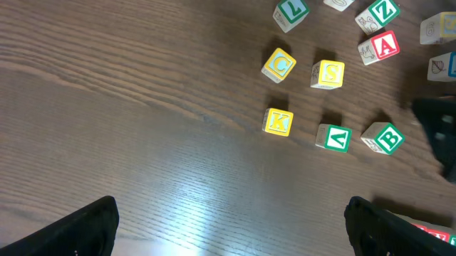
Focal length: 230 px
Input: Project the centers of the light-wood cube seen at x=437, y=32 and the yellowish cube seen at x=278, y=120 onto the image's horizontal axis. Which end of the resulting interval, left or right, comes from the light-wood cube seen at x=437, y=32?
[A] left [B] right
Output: B
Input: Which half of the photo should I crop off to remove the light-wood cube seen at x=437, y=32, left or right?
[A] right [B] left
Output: A
